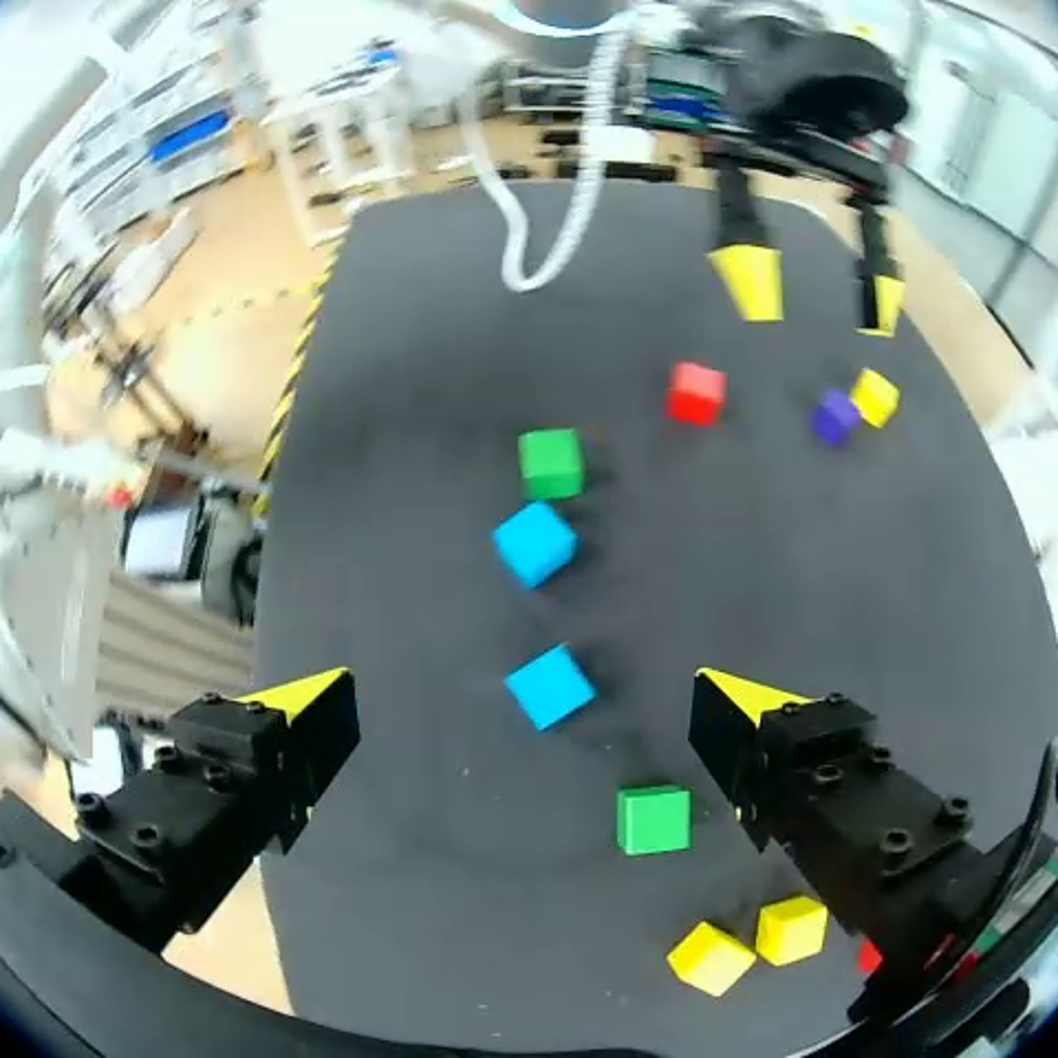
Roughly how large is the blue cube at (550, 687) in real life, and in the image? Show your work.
Actual size ~ 3.2 cm
Opposite edges: (520, 707), (578, 670)
Apparent size = sqrt((578 - 520)**2 + (707 - 670)**2) = 69 px
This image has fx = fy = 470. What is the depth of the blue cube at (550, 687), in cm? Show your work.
Depth = focal length * actual size / apparent size = 470 * 3.2 / 69 = 21.8 cm
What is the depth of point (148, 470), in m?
1.121
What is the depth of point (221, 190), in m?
2.477
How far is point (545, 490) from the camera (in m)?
0.276
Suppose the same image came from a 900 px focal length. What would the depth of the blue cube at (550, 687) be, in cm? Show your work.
Depth = focal length * actual size / apparent size = 900 * 3.2 / 69 = 41.7 cm
